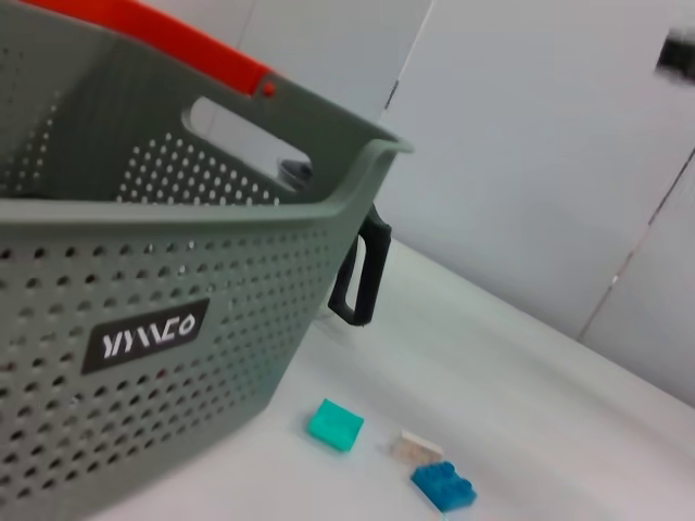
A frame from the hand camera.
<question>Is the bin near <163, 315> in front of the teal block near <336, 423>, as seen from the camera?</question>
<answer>yes</answer>
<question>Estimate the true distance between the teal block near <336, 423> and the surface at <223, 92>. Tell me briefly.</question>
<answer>roughly 23.5cm</answer>
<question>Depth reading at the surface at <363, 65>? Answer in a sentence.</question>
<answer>I'd say 83.2cm.</answer>
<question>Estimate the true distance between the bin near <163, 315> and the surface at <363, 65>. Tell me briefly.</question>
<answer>About 64.4cm apart.</answer>
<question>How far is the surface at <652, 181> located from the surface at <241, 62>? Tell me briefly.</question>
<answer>About 60.2cm.</answer>
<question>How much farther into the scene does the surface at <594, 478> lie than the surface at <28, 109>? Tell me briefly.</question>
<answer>Approximately 11.0cm.</answer>
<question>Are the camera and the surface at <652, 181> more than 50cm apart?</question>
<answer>yes</answer>
